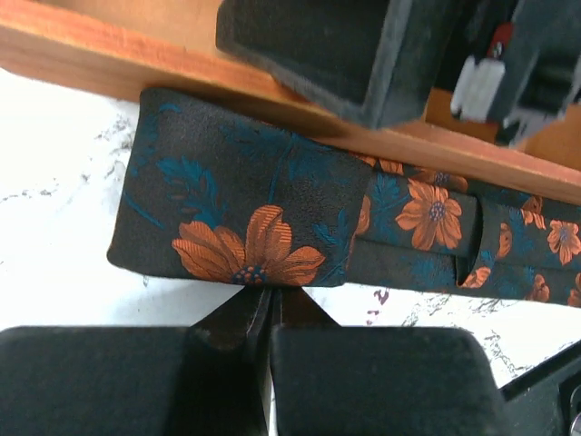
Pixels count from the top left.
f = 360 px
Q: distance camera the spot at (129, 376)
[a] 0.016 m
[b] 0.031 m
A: b
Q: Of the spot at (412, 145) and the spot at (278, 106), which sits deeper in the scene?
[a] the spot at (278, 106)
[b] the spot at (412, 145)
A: b
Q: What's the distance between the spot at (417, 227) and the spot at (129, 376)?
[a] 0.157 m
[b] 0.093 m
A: a
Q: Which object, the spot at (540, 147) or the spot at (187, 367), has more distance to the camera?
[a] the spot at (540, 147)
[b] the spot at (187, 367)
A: a
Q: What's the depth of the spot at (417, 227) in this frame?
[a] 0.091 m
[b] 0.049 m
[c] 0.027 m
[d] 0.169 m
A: d
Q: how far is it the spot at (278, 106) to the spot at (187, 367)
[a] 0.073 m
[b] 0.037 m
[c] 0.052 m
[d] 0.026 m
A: a
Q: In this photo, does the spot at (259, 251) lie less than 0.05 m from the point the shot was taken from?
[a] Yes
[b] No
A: b
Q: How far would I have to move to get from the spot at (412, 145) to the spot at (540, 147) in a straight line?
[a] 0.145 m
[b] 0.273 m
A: a
